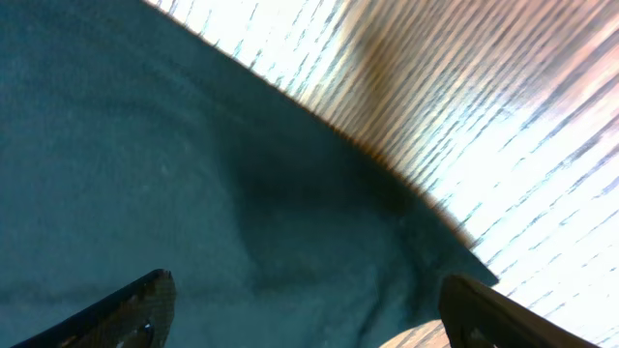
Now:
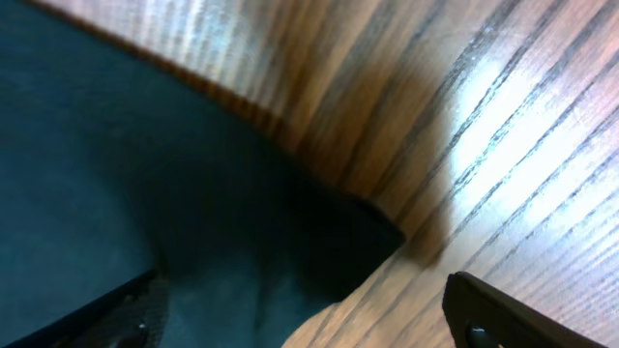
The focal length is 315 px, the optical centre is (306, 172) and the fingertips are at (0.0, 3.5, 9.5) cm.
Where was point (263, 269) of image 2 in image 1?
[381, 288]
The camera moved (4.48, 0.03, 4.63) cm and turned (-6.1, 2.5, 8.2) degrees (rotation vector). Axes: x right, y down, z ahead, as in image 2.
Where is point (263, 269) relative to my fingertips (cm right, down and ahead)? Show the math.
Same point in image 1: (381, 288)
Lens distortion: small
Without the rotation = (381, 288) rotated by (6.1, -2.5, -8.2) degrees = (377, 240)
Shift in x = 377 − 263 = 114 px
Pixels from centre = 377 − 306 = 71 px
Depth = (focal length × move right − pixels from centre × move ahead) / shift = (315 × 4.48 − 71 × 4.63) / 114 = (1411.2 − 328.73) / 114 = 1082.47 / 114 = 9.5 cm
Right of the camera = (x − centre x) × depth / focal length = (263 − 306) × 9.5 / 315 = -1.3 cm
Down from the camera = (y − centre y) × depth / focal length = (269 − 172) × 9.5 / 315 = 2.9 cm
From the fingertips = (right, down, depth) − fingertips = (-1.3, 2.9, 9.5) − (0.0, 3.5, 9.5) = (-1.3, -0.6, 0.0) cm
Between the fingers? yes
